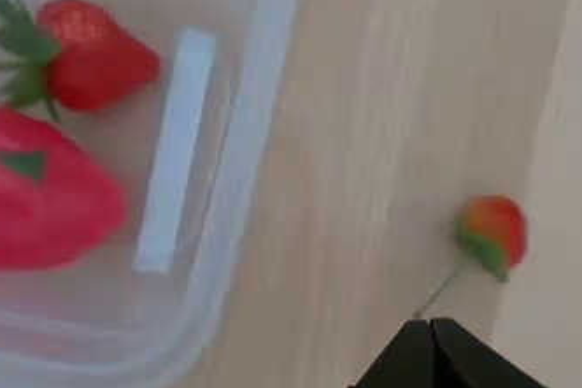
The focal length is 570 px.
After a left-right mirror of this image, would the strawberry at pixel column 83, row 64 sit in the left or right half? right
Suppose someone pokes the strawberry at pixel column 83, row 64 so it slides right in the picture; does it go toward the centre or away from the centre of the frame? toward the centre
